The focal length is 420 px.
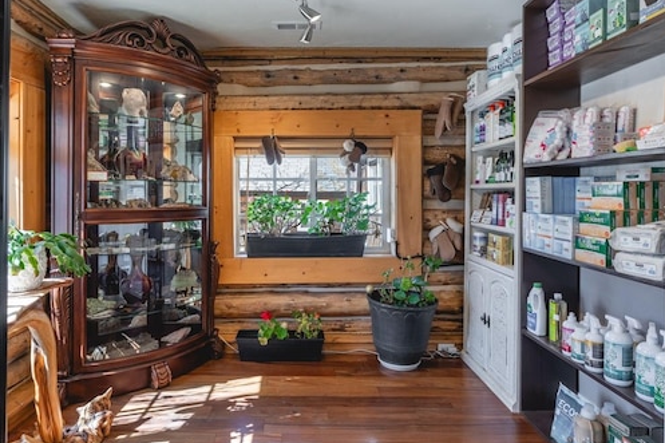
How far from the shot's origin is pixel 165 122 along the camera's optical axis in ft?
9.69

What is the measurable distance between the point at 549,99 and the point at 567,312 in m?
1.23

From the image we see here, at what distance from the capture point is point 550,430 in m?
2.35

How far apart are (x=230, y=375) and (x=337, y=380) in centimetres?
76

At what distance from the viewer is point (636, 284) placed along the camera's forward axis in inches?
80.4

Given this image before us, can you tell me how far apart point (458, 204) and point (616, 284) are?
1497mm

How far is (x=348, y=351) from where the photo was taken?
351 centimetres

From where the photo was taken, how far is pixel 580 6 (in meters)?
2.02

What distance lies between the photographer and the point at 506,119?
2712 mm

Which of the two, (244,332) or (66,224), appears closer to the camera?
(66,224)

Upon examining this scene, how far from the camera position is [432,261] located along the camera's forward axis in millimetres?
3295

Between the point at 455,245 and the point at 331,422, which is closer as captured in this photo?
the point at 331,422

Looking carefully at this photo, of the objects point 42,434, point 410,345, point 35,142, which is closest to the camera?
point 42,434

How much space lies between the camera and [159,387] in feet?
9.28

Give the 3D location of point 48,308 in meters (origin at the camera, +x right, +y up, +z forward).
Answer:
(-1.75, -0.53, 2.58)

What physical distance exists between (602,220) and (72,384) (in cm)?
306

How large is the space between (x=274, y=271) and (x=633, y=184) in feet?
8.08

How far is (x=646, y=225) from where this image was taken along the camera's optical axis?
1.71 meters

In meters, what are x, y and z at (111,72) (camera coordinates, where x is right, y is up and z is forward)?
(-1.40, 0.95, 2.58)

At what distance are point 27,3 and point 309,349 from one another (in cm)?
296

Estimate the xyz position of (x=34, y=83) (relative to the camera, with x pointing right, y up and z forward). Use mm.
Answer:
(-1859, 860, 2514)

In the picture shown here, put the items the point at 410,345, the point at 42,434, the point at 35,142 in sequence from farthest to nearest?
the point at 410,345, the point at 35,142, the point at 42,434

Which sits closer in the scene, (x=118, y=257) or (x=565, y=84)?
(x=565, y=84)
